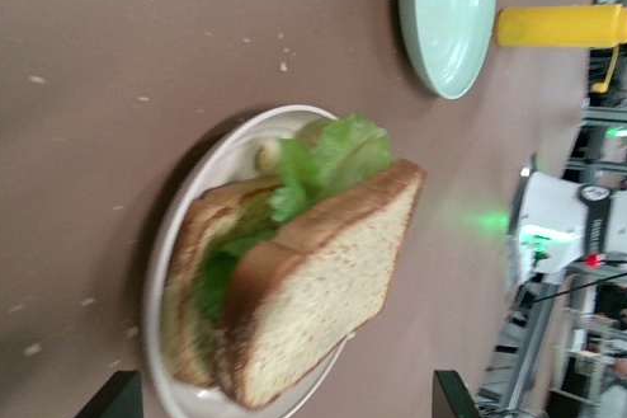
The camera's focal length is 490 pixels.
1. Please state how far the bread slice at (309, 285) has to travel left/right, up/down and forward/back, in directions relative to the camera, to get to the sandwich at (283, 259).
Left by 0.011 m; up by 0.014 m; back by 0.015 m.
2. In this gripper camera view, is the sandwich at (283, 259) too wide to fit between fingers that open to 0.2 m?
No.
